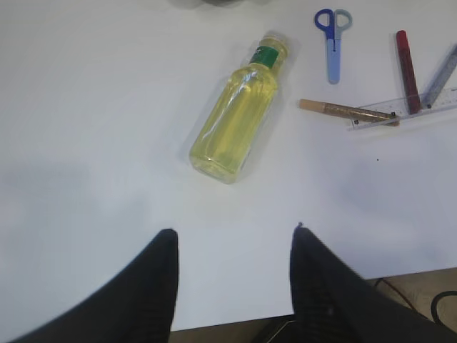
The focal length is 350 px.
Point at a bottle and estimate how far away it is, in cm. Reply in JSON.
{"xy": [219, 151], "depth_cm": 38.6}
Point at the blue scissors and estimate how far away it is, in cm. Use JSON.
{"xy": [333, 31], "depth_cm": 50.3}
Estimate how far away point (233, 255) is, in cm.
40.6
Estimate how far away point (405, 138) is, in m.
0.456
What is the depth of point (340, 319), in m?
0.072
